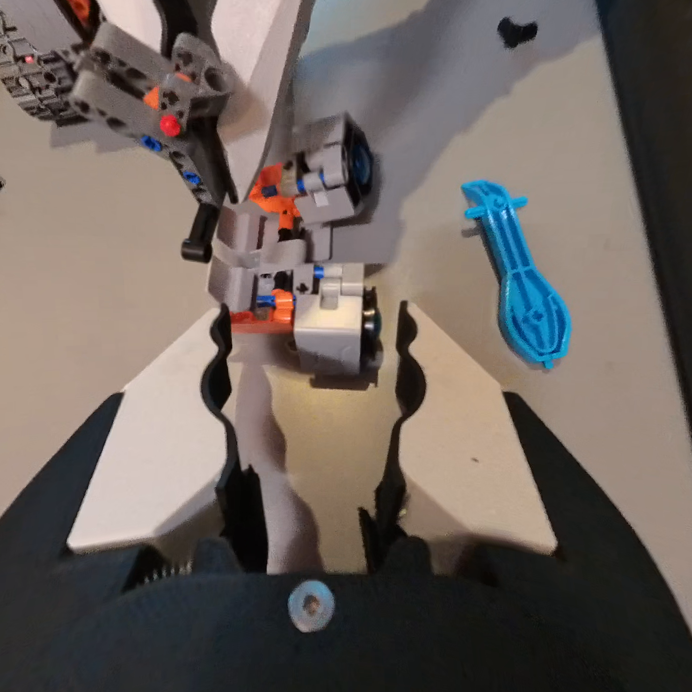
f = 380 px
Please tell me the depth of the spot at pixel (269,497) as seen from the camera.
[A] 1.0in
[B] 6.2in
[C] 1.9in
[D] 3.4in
B

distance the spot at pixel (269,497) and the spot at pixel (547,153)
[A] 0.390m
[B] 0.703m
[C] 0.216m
C

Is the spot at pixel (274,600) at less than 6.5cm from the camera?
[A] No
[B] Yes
B

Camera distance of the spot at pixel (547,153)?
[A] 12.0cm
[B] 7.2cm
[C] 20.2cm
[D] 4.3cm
C

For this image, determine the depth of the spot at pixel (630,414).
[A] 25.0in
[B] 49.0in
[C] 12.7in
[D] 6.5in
D

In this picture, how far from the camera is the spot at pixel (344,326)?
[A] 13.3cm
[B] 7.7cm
A

